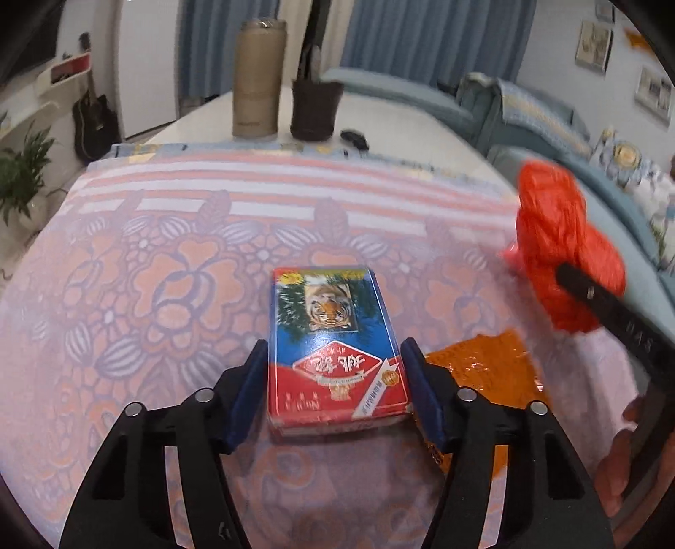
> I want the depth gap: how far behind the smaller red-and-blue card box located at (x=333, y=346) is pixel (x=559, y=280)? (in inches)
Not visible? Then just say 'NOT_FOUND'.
1.0
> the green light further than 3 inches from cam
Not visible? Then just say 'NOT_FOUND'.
NOT_FOUND
